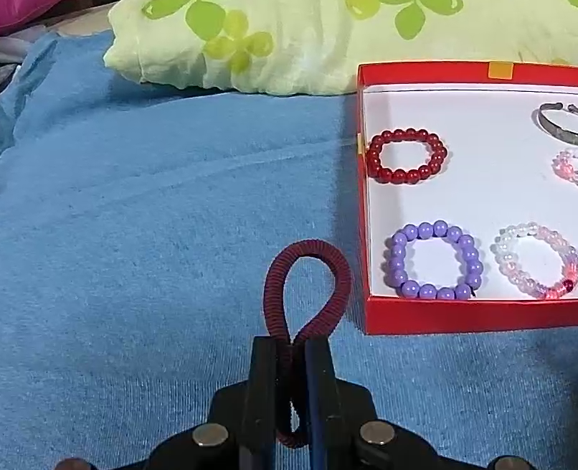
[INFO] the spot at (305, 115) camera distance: 15.2 in.
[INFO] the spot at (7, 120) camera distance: 17.8 in.
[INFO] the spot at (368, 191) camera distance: 11.4 in.
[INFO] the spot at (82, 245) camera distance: 11.5 in.
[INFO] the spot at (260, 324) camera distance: 9.0 in.
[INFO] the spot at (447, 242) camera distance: 9.7 in.
